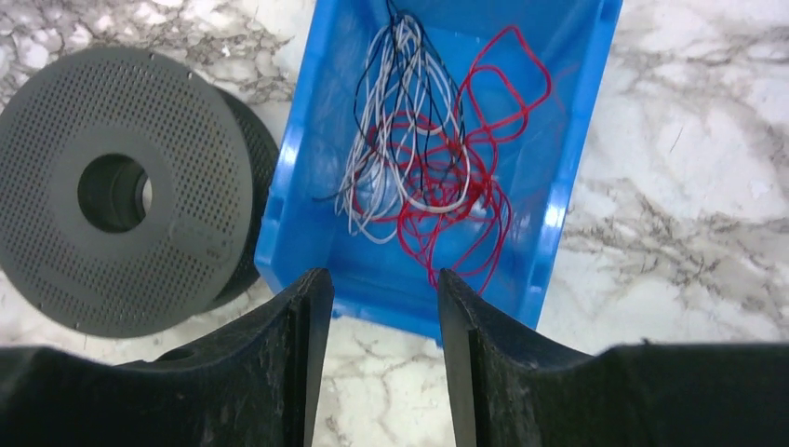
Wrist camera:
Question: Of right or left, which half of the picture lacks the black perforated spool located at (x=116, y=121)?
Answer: Right

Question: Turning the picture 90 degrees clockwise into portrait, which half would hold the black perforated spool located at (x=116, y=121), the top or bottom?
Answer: Top

